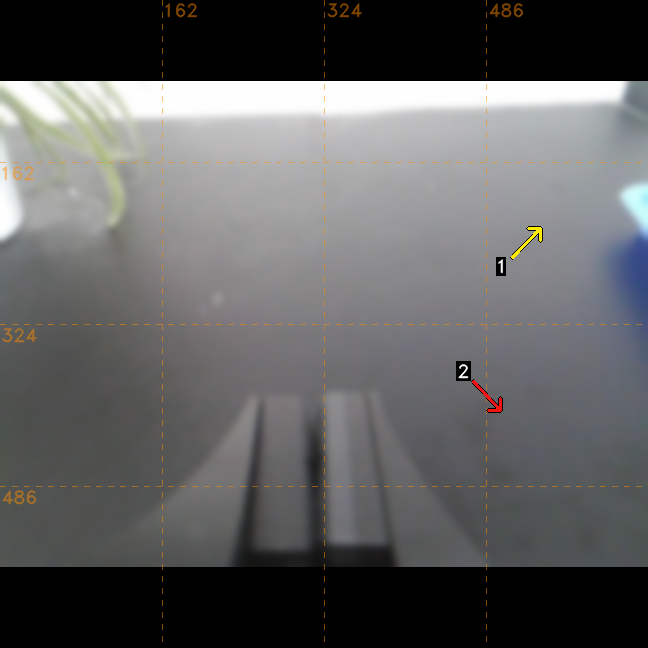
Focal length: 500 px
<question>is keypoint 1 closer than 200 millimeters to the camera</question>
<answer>No.</answer>
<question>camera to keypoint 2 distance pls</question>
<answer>288 millimeters.</answer>
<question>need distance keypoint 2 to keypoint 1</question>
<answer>229 millimeters.</answer>
